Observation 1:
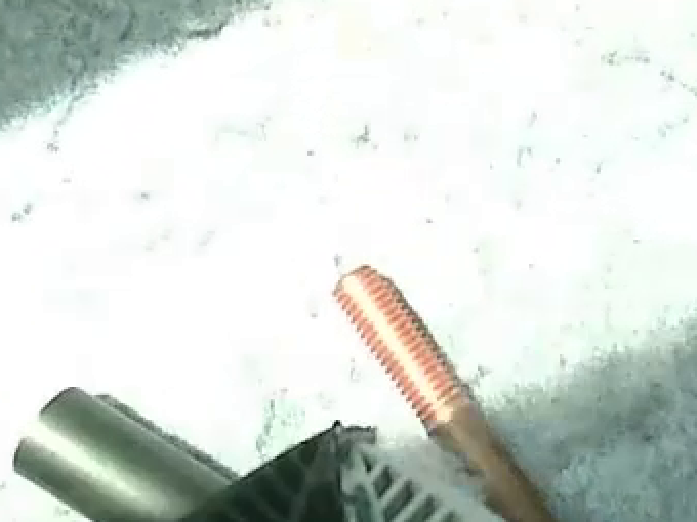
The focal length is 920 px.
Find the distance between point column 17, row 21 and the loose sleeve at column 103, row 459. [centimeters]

about 8.6 cm

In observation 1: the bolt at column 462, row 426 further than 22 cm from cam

no

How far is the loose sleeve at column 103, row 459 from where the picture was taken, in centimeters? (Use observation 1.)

about 15.5 cm

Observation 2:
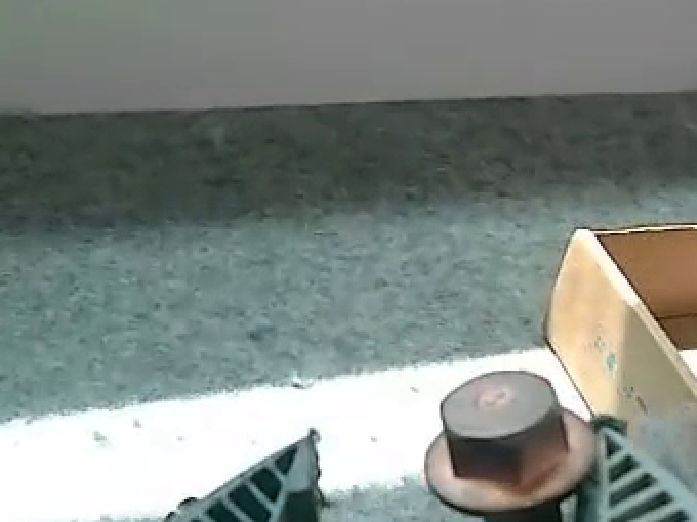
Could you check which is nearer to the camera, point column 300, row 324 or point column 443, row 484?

point column 443, row 484

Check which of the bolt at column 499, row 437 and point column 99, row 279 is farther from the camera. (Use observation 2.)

point column 99, row 279

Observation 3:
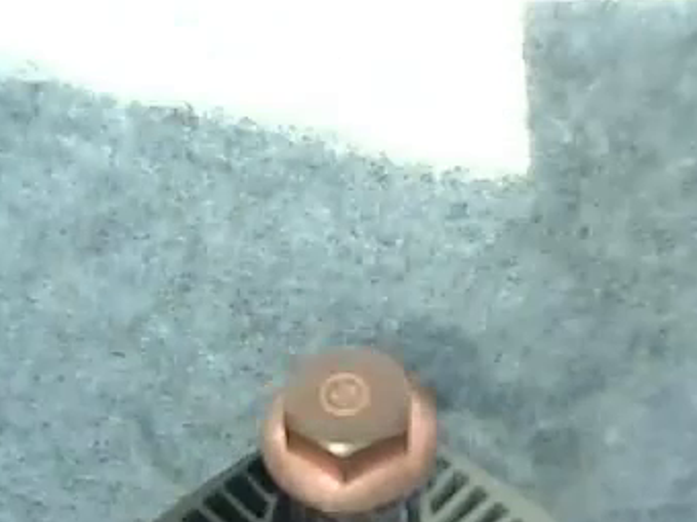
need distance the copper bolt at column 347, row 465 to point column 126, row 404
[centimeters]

about 6.7 cm

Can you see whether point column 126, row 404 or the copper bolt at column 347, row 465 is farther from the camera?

point column 126, row 404

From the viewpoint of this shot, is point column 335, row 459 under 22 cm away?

yes

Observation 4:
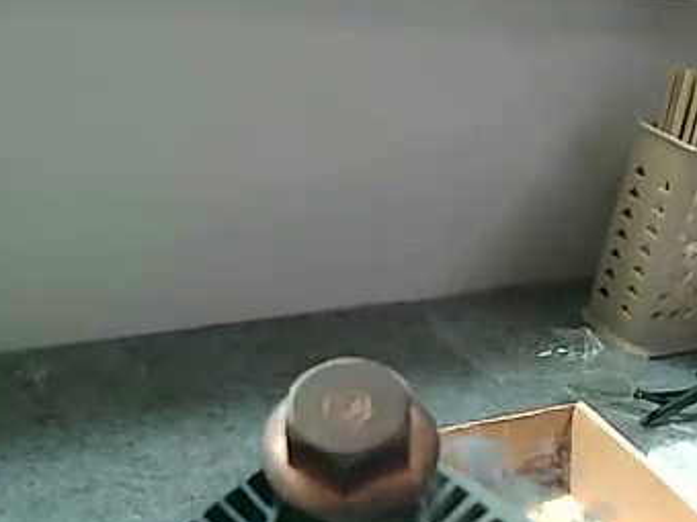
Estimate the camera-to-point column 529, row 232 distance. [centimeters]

about 71.9 cm

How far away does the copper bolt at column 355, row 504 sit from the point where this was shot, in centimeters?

about 11.1 cm

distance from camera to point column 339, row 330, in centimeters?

about 64.1 cm

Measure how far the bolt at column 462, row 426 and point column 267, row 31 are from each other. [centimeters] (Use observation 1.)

about 8.2 cm

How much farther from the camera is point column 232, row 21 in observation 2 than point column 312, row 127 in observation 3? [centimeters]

33.0 cm

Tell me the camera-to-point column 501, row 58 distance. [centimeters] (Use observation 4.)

about 62.4 cm

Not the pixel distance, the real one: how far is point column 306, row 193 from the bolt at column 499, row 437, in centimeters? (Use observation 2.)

about 31.8 cm

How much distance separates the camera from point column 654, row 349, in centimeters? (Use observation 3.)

about 14.6 cm

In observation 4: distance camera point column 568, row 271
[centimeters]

about 76.3 cm

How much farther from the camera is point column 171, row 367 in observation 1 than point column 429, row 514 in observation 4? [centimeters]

6.6 cm

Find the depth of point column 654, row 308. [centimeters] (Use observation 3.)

about 14.2 cm

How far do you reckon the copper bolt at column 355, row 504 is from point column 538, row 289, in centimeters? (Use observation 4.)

about 65.4 cm

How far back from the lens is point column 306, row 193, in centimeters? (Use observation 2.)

about 42.6 cm

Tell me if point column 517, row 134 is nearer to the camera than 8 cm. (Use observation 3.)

no

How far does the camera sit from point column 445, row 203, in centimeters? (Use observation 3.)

about 13.7 cm

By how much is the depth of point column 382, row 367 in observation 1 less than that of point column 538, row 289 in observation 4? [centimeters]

58.0 cm

